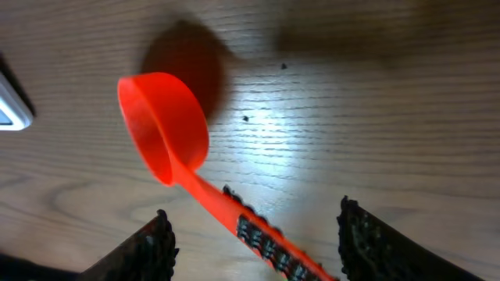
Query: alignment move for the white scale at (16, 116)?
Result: 17.6 cm left / 0.7 cm up.
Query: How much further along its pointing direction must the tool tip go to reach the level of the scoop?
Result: 4.3 cm.
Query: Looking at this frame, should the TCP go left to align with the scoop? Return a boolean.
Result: True
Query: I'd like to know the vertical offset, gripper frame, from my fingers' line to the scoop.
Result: 3.2 cm up.
